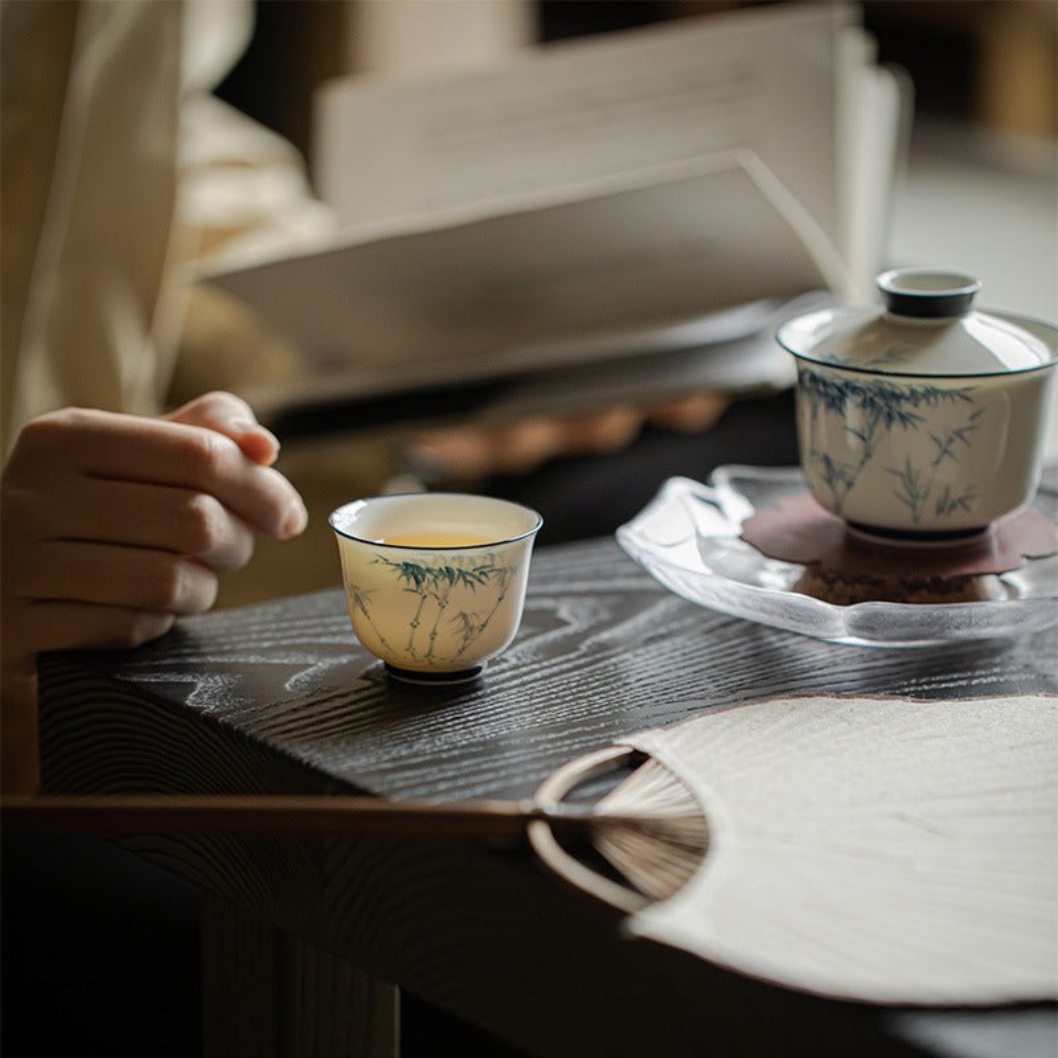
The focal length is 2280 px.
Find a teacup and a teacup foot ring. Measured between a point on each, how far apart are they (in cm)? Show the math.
Teacup: pixel (435, 579), depth ~ 70.9 cm
Teacup foot ring: pixel (433, 676), depth ~ 72.3 cm
Offset in the image plane ~ 3.1 cm
Depth offset = 72.3 - 70.9 = 1.4 cm
Total distance = sqrt(offset in the image plane**2 + depth offset**2) = sqrt(3.1**2 + 1.4**2) = 3.4 cm
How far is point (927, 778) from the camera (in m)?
0.645
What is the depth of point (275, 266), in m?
0.988
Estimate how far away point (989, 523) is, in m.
0.796
